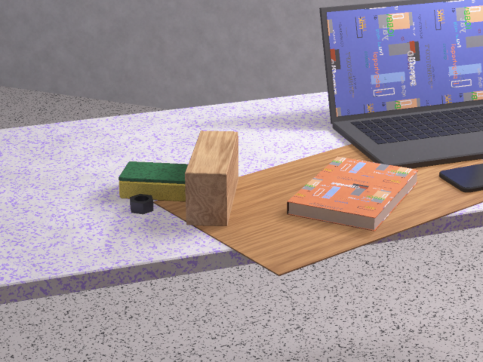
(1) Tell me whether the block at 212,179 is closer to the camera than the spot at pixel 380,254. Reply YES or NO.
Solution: YES
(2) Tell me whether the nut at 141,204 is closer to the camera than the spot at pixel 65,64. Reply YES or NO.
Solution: YES
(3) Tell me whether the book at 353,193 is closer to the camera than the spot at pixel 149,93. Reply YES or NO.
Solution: YES
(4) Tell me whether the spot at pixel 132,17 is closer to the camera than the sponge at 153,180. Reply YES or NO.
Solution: NO
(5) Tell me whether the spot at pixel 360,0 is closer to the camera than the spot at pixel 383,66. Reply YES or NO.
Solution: NO
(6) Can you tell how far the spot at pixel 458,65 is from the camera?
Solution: 1.95 metres
